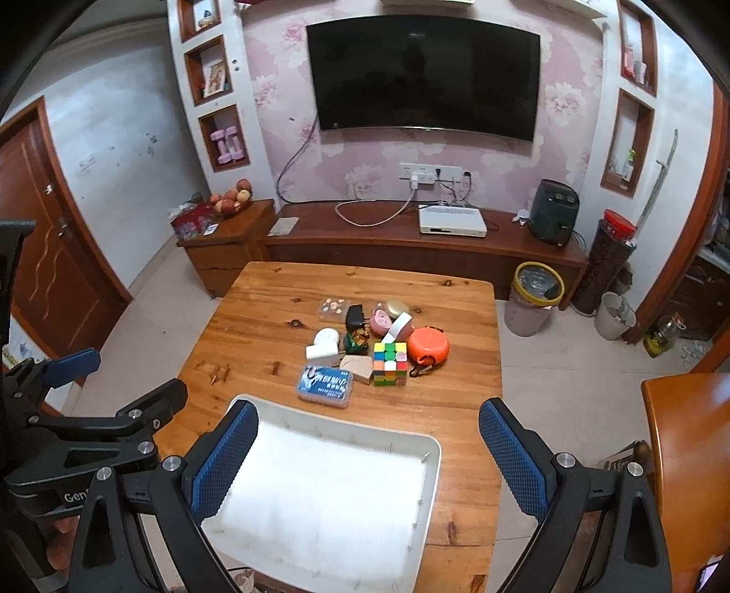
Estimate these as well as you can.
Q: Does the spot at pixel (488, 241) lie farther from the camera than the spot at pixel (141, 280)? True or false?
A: False.
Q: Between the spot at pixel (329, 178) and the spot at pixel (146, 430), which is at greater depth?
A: The spot at pixel (329, 178).
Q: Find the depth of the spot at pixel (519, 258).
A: Approx. 118.4 cm.
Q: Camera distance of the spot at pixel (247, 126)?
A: Approx. 111.0 cm.
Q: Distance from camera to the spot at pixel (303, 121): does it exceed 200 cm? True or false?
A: False.
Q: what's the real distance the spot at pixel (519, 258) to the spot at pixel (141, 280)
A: Approx. 277.3 cm.
